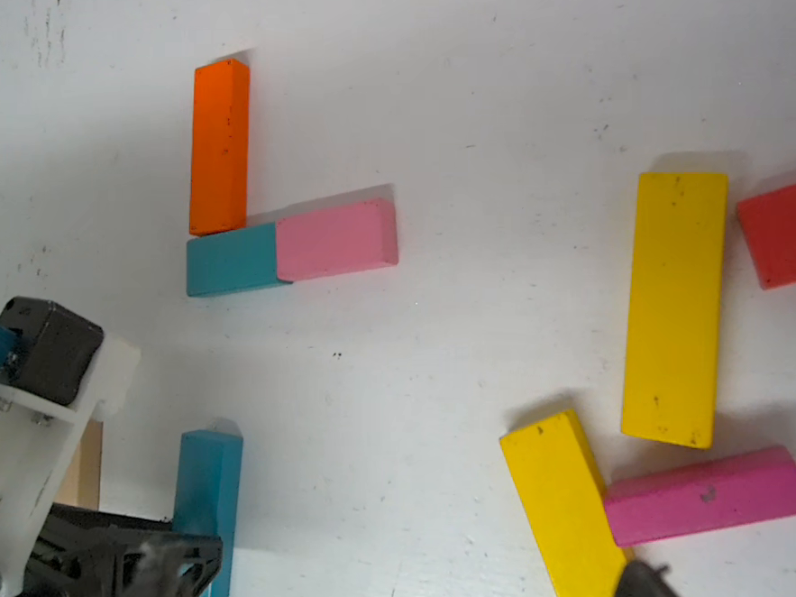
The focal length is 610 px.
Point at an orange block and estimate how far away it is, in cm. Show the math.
Pixel: (222, 80)
Opposite edges: (217, 232), (221, 60)
Apparent span = sqrt((221 - 217)^2 + (232 - 60)^2) = 172 px
Real span ≈ 8.9 cm
Distance from the camera = focal length * real span / apparent span = 610 * 8.9 / 172 = 31.6 cm
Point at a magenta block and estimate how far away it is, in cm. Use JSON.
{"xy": [738, 490], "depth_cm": 18.9}
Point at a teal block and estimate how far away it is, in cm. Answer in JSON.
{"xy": [210, 452], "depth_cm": 29.9}
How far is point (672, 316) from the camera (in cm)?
21.6
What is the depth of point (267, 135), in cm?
32.7
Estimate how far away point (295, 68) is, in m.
0.324
